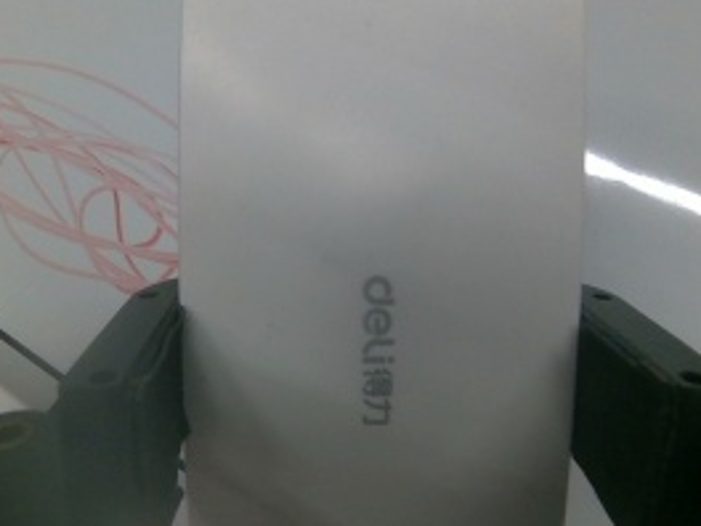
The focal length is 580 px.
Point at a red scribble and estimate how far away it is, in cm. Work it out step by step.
Position in the image: (78, 184)
Endpoints: (5, 226), (81, 74)
Apparent size = √((81 − 5)² + (226 − 74)²) = 170 px
Real size ≈ 6.1 cm
Depth = focal length × real size / apparent size = 580 × 6.1 / 170 = 20.8 cm
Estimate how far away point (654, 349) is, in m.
0.074
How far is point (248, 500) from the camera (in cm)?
8.8
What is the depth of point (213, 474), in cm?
8.9
